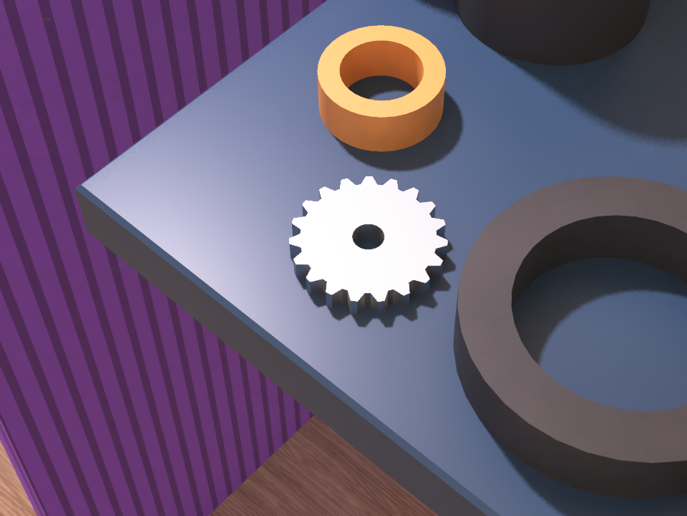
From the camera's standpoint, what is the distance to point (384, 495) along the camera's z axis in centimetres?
118.7

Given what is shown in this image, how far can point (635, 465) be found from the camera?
371 millimetres

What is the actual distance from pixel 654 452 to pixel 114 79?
0.44 meters

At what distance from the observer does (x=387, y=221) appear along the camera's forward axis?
1.458 feet

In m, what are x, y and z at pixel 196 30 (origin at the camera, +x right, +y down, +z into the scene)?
(-0.088, -0.136, 0.751)

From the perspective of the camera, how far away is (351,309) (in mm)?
429

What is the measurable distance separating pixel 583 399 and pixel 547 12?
168 mm

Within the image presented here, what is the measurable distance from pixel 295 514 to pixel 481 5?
0.77 m

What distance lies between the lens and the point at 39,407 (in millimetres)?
849

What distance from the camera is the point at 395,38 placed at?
1.589 ft

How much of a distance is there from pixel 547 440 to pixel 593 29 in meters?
0.18

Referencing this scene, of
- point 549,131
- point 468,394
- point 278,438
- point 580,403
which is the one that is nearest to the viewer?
point 580,403

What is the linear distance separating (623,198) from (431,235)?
67 mm

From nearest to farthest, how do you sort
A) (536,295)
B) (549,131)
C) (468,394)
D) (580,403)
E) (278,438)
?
1. (580,403)
2. (468,394)
3. (536,295)
4. (549,131)
5. (278,438)

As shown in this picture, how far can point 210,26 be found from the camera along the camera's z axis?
75.9 cm

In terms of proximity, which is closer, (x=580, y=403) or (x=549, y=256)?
(x=580, y=403)

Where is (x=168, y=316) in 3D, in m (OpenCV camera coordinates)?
(-0.128, 0.043, 0.914)

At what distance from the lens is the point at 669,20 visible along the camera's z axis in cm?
51.6

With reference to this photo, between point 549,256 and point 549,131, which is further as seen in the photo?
point 549,131

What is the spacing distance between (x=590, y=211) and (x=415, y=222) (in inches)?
2.42

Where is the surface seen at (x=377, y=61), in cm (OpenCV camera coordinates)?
(1.3, -7.7, 49.3)

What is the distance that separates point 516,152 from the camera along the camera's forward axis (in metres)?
0.47
